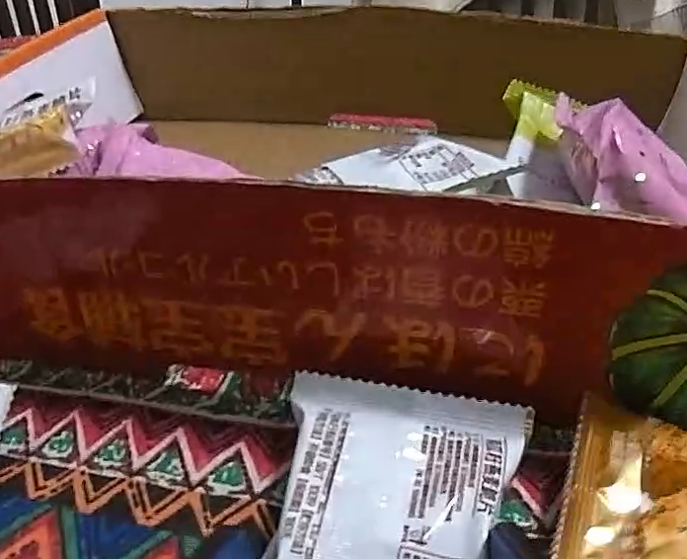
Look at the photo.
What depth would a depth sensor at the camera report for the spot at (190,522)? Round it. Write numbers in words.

seventeen centimetres

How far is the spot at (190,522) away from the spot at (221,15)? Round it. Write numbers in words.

twenty-nine centimetres

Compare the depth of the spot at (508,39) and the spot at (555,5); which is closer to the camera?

the spot at (508,39)

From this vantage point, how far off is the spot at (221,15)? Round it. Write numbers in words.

thirty-eight centimetres

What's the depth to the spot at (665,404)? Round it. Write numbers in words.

eighteen centimetres

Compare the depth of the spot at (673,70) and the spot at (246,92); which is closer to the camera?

the spot at (673,70)

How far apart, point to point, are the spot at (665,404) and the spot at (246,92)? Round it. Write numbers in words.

twenty-nine centimetres

